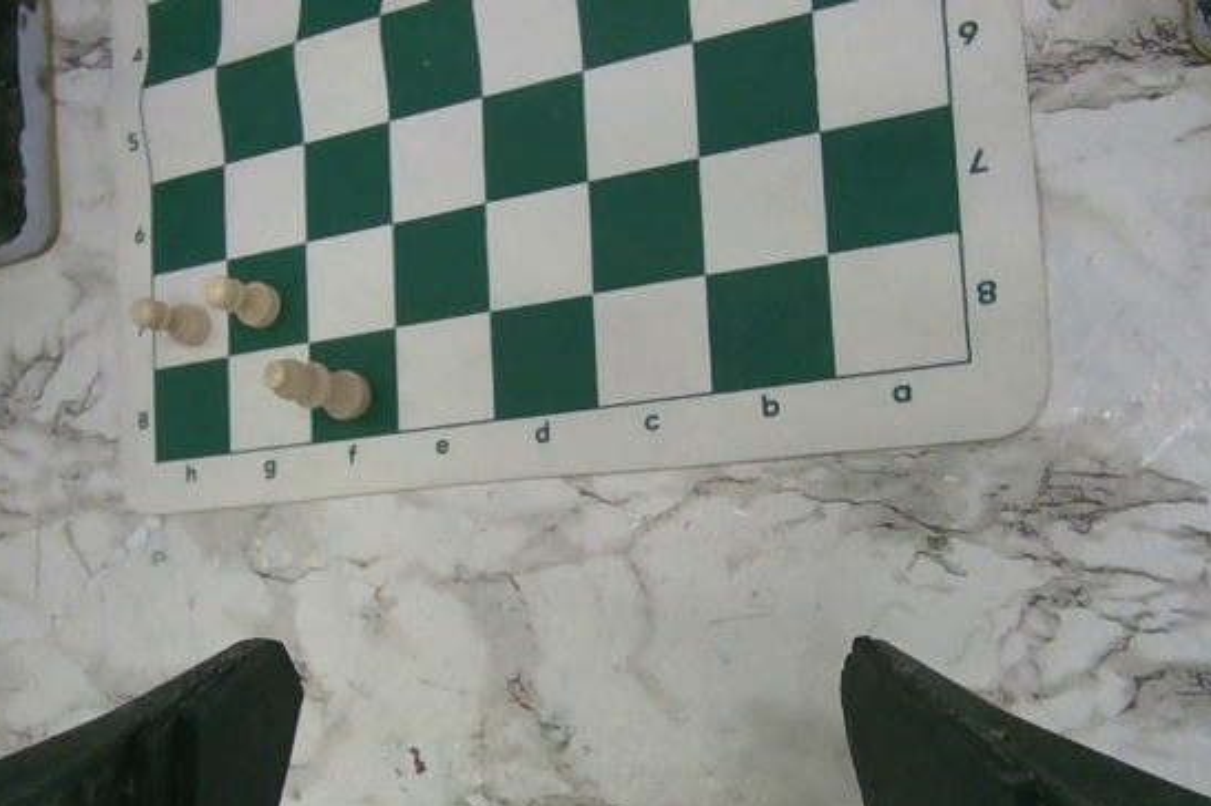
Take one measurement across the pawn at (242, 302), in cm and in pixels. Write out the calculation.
Real size ≈ 2.6 cm
Endpoints: (205, 296), (279, 308)
Size in the image = √((279 − 205)² + (308 − 296)²) = 75 px
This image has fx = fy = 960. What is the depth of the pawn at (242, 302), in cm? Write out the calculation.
Depth = focal length × real size / size in the image = 960 × 2.6 / 75 = 33.3 cm
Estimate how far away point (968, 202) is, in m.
0.27
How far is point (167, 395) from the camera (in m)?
0.37
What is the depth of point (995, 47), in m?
0.27
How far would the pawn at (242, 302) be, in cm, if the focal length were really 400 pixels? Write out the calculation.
Depth = focal length × real size / size in the image = 400 × 2.6 / 75 = 13.9 cm
